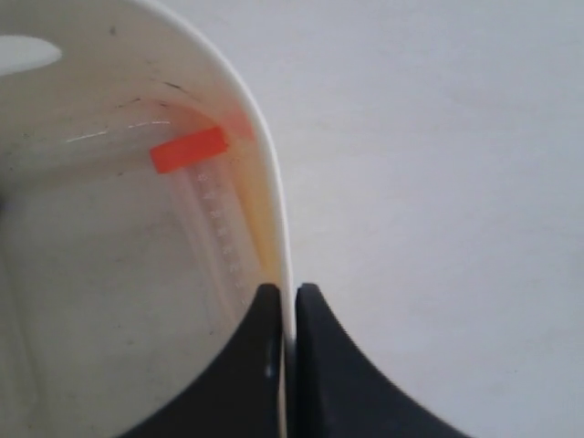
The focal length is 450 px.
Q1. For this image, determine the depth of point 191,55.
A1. Close to 8.4 in.

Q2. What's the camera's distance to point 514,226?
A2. Close to 9.5 in.

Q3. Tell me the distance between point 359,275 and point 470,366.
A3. Roughly 3.2 in.

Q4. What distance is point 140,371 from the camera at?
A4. Maybe 9.2 in.

